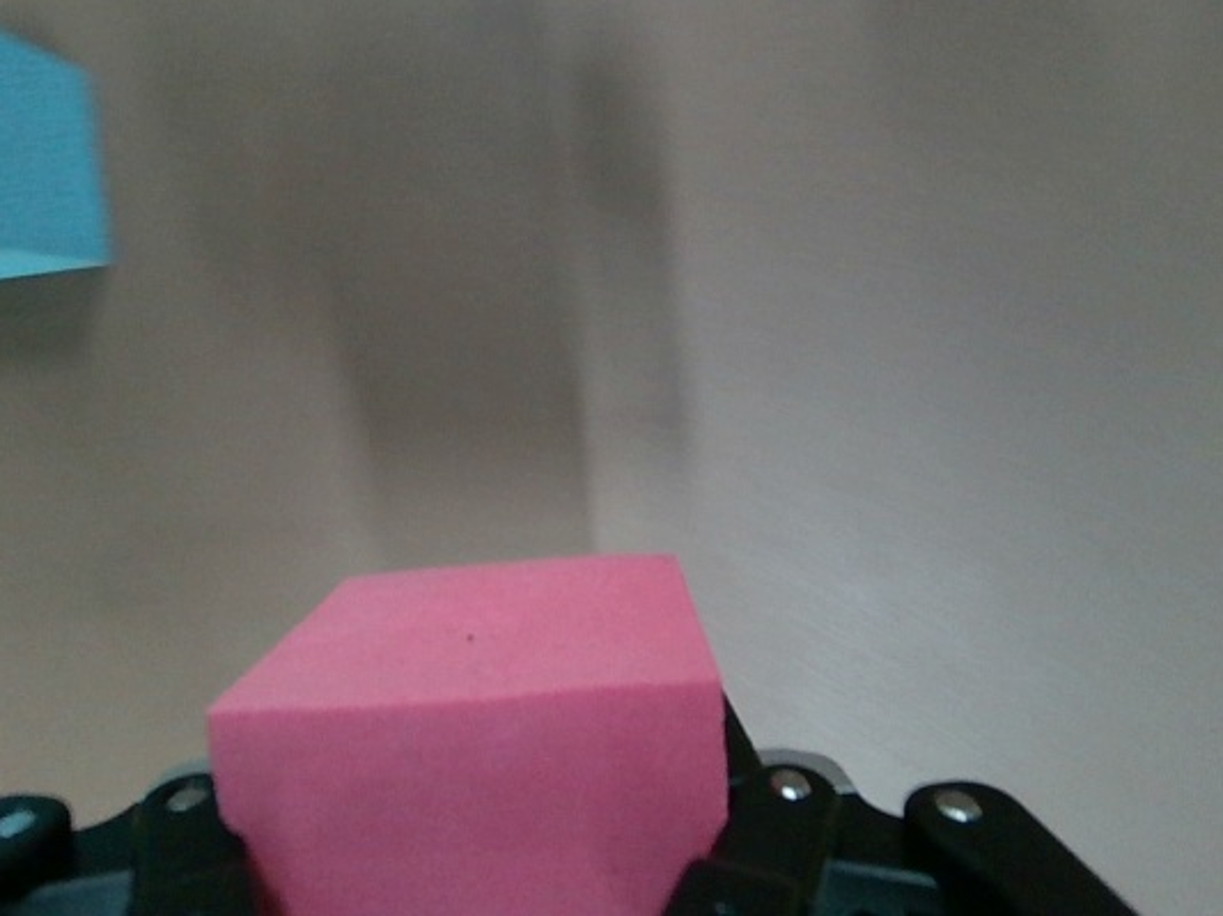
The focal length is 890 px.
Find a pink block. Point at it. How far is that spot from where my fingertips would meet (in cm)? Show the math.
Where the fingertips would meet: at (515, 692), depth ≈ 16.4 cm
Pink block: at (489, 738), depth ≈ 9.9 cm
Forward = object depth − fingertip depth = 9.9 − 16.4 = -6.5 cm
Right of the fingertips ≈ 0.1 cm
Down from the fingertips ≈ -1.8 cm
Total distance = √(forward² + right² + down²) = √((-6.5)² + 0.1² + (-1.8)²) = 6.7 cm
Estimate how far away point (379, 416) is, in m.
0.258
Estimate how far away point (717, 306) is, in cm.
25.0
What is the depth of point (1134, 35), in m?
0.238
